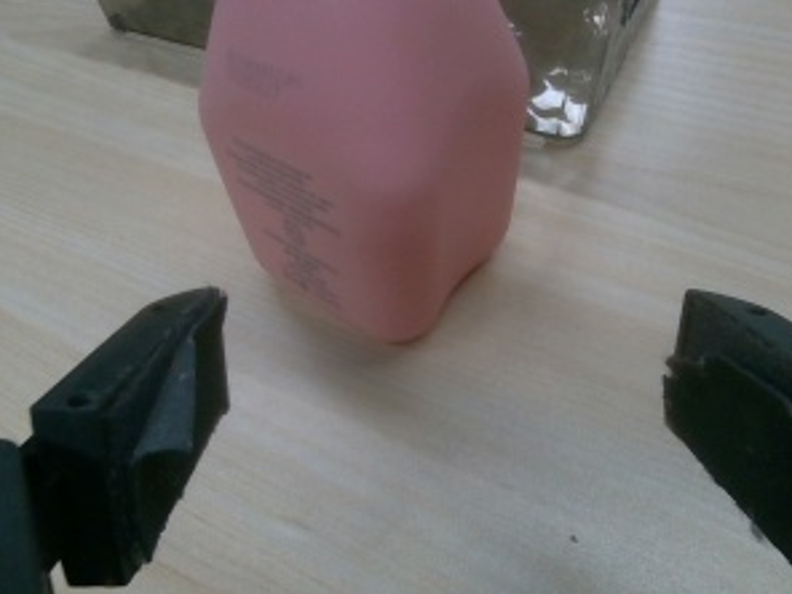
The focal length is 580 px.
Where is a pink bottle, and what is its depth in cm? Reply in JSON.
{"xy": [362, 86], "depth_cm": 11.2}
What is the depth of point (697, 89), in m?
0.245
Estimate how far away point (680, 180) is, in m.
0.212
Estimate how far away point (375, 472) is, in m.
0.154
